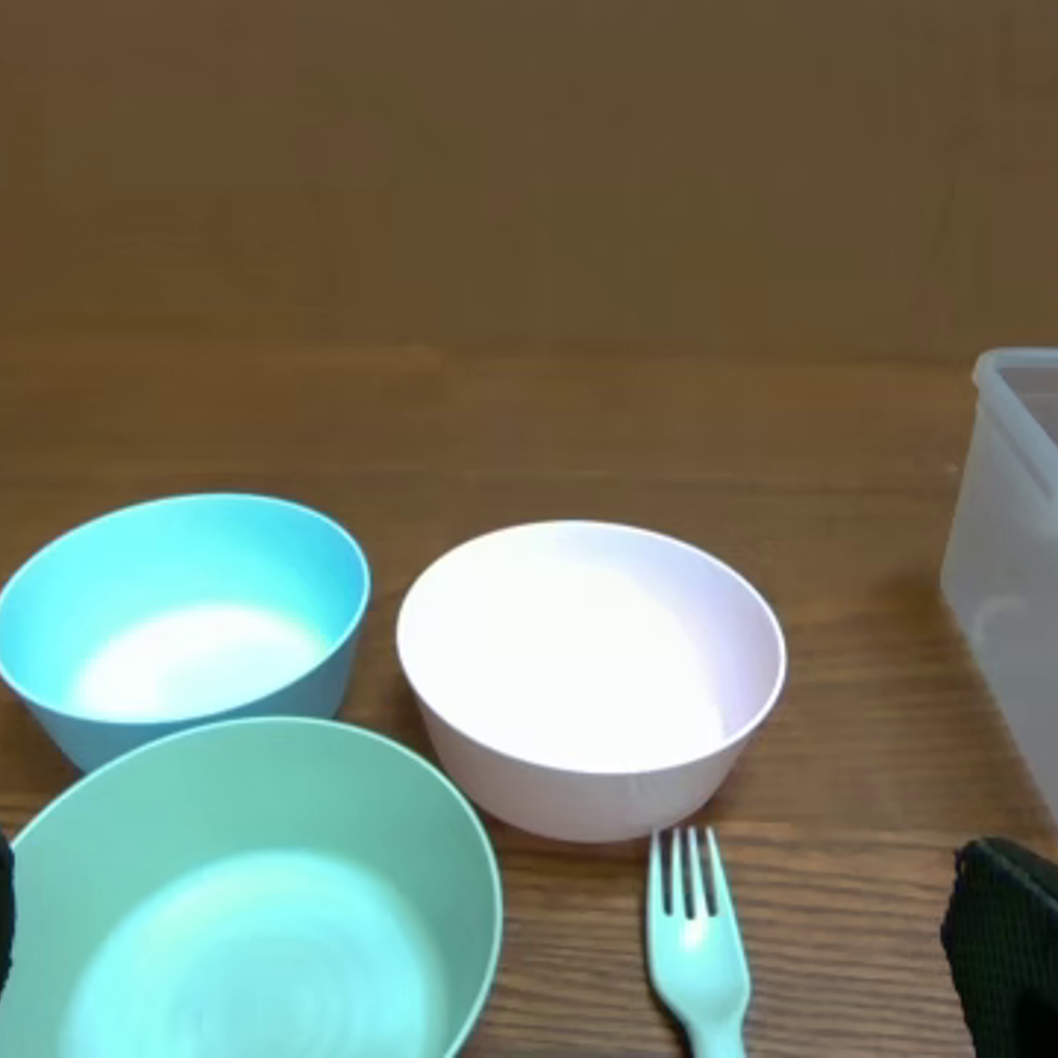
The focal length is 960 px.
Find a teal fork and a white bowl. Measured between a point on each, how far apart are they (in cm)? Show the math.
Teal fork: pixel (697, 950), depth: about 24.6 cm
White bowl: pixel (592, 645), depth: about 34.4 cm
Gap across the image: about 7.0 cm
Depth gap = 34.4 - 24.6 = 9.8 cm
Total distance = sqrt(gap across the image^2 + depth gap^2) = sqrt(7.0^2 + 9.8^2) = 12.0 cm
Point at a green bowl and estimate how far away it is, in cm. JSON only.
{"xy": [260, 897], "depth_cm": 26.3}
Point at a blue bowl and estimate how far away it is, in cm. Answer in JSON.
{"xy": [174, 621], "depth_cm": 36.0}
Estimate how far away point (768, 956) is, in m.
0.254
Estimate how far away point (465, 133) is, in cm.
52.9
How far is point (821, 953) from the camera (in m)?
0.255
